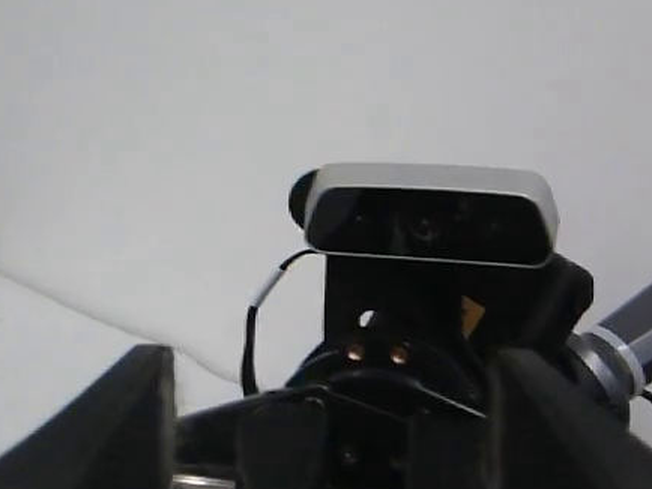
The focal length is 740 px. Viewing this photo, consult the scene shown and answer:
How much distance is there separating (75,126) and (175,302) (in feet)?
0.701

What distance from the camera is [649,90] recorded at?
0.588 metres

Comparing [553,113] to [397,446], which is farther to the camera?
[553,113]

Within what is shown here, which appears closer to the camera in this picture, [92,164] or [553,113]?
[553,113]

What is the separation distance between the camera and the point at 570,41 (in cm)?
58.8

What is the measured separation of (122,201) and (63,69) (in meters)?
0.146

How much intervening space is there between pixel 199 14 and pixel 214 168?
151mm

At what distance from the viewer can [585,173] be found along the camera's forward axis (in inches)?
24.54

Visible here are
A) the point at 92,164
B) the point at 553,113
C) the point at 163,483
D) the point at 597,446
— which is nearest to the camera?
the point at 597,446

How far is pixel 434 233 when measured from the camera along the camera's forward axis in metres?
0.220

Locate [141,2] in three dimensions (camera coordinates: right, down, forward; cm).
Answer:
(-17.4, -22.9, 68.7)

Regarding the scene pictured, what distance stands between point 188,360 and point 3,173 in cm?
28.8

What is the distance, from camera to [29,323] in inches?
31.34

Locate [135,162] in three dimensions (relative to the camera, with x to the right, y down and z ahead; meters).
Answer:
(-0.195, -0.084, 0.756)

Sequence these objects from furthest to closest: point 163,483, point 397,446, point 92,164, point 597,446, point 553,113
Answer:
point 92,164 → point 553,113 → point 397,446 → point 163,483 → point 597,446

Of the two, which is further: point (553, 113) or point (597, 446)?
point (553, 113)

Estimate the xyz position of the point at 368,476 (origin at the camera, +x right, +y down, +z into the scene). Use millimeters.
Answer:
(11, 62, 204)

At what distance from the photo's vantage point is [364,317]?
0.250m

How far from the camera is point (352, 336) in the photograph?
22.1 centimetres

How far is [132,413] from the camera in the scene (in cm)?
11.7

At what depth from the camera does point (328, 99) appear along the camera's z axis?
666 millimetres

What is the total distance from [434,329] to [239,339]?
0.577 meters

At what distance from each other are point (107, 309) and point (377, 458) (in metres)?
0.682
